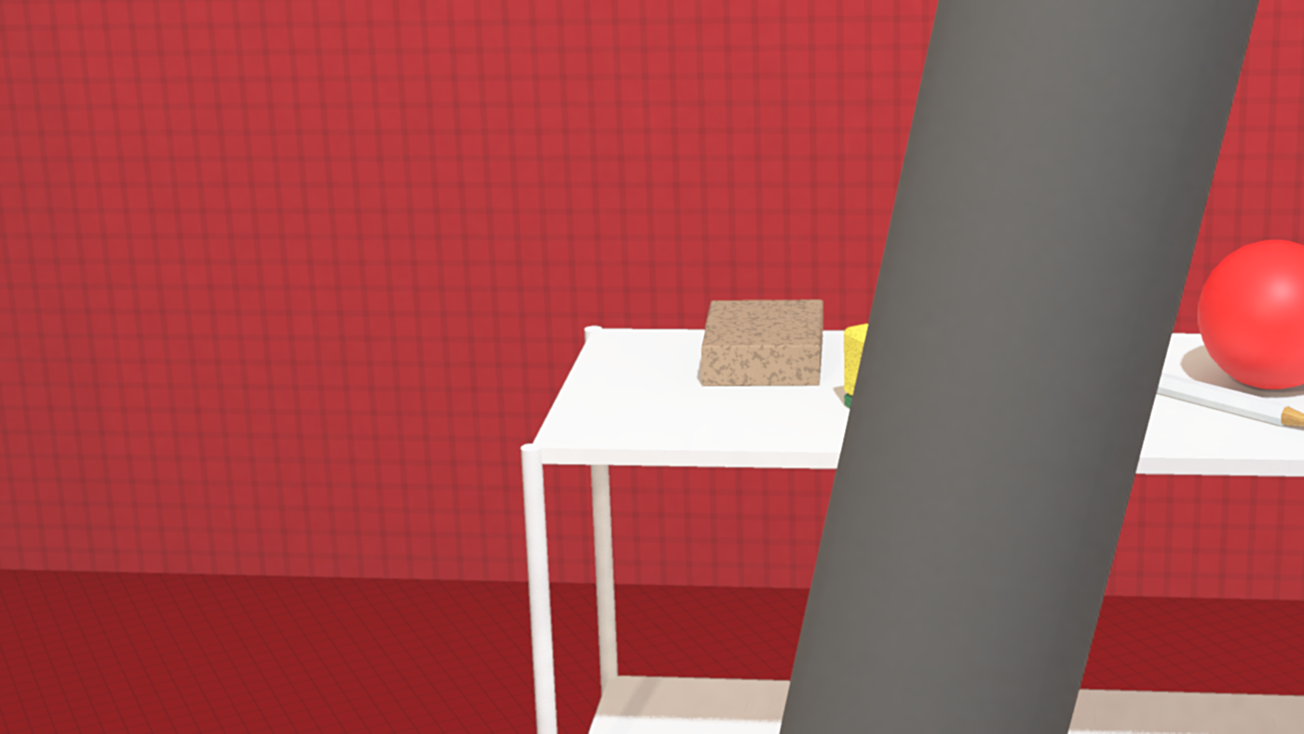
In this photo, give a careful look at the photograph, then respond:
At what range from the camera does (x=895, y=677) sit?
0.358m

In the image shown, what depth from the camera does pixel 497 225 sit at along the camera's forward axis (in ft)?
10.272

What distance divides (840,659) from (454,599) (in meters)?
2.909

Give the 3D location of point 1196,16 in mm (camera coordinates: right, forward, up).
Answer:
(75, 326, 48)

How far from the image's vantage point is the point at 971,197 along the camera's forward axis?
33.7cm

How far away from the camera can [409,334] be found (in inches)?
125.92

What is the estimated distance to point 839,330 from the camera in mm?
3112

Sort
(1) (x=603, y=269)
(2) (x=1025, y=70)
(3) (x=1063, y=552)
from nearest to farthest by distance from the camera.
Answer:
(2) (x=1025, y=70), (3) (x=1063, y=552), (1) (x=603, y=269)

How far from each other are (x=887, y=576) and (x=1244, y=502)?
285.8cm

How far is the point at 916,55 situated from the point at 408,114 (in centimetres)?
66.6

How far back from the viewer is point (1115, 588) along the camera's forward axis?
317.6 centimetres

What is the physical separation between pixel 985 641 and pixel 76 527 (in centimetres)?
313.9

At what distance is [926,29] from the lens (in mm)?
2969

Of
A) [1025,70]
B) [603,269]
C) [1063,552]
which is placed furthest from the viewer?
[603,269]

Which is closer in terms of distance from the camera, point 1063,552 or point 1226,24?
point 1226,24

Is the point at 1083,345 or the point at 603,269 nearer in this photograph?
the point at 1083,345

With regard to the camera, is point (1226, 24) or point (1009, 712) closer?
point (1226, 24)

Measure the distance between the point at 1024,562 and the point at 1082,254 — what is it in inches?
1.88

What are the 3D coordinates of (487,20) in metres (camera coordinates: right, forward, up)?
(-0.212, 3.043, 0.447)

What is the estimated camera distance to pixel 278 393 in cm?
325.3

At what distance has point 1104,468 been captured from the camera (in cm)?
35.0

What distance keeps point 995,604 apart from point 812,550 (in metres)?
2.880

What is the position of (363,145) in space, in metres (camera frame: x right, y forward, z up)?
(-0.381, 3.121, 0.292)
